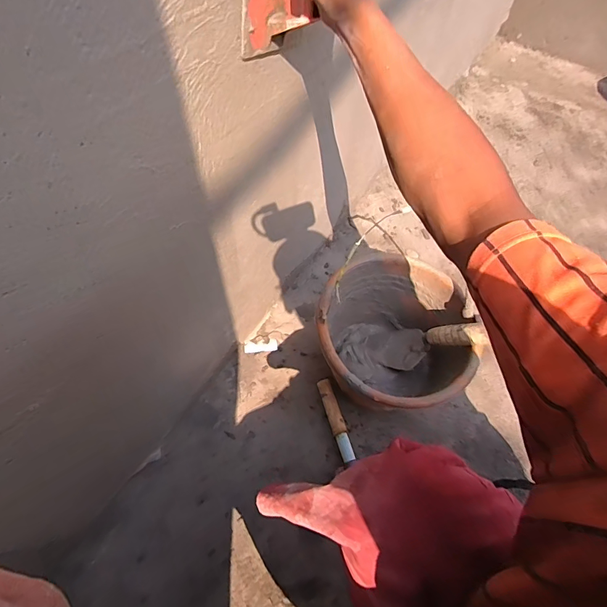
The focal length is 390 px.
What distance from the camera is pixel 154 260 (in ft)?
1.489

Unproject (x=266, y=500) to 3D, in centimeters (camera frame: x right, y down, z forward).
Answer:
(-3.5, 18.8, 37.0)

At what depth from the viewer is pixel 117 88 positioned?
1.028ft

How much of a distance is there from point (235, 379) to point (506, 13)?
163.5 cm

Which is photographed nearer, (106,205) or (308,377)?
(106,205)

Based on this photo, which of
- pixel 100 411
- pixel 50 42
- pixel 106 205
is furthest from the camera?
pixel 100 411

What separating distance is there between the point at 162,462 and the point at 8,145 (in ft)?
1.821

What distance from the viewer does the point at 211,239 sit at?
0.533 m

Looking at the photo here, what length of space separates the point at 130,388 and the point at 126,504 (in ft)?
0.683

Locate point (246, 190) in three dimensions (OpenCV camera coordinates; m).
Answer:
(-0.081, -0.161, 0.553)

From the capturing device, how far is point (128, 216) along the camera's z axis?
1.257 feet

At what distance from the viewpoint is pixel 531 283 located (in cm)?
24.0

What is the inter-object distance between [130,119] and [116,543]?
0.607 metres

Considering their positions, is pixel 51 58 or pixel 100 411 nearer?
pixel 51 58

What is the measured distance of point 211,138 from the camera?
43.6cm

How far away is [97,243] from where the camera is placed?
368mm

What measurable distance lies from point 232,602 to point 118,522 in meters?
0.214

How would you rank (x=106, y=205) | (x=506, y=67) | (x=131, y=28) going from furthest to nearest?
1. (x=506, y=67)
2. (x=106, y=205)
3. (x=131, y=28)

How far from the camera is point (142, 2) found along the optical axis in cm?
29.4

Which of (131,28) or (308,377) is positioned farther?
(308,377)

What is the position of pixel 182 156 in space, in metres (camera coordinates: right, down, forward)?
(-0.128, -0.154, 0.409)

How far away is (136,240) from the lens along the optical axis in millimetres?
410

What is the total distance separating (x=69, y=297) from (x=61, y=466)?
295 millimetres
